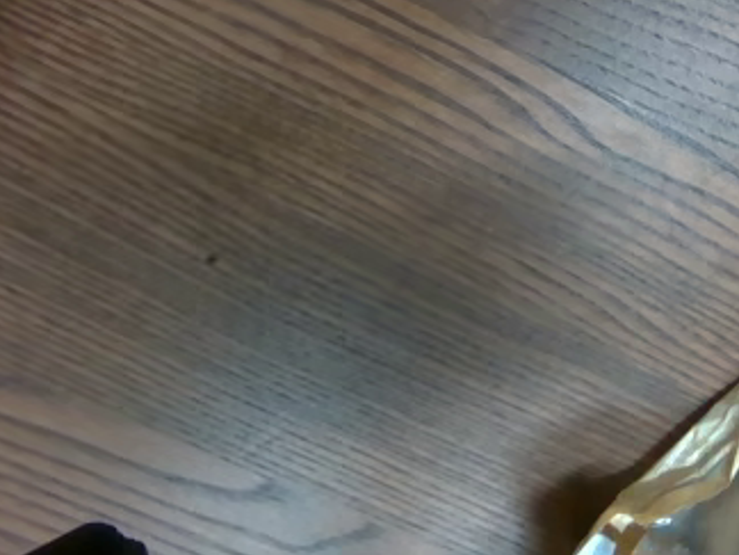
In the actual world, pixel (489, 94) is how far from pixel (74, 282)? Going straight from pixel (489, 94) to pixel (74, 282) covers 144 mm.
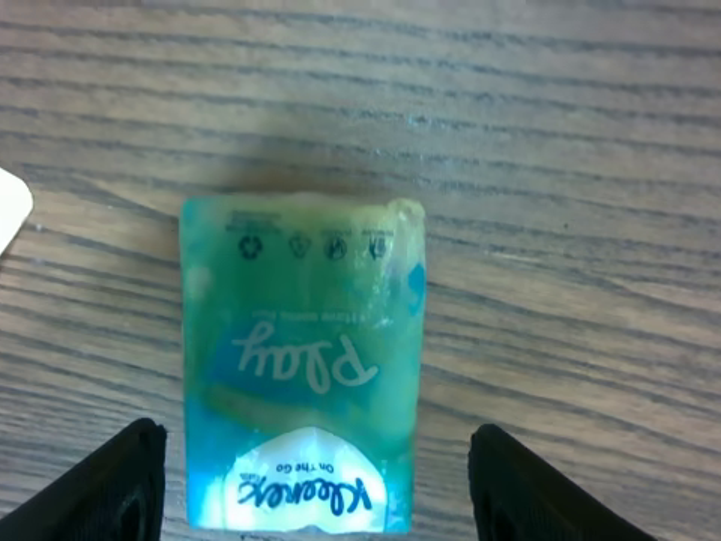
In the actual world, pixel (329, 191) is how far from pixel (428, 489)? Going straight from pixel (329, 191) to pixel (428, 489) covers 86 mm.
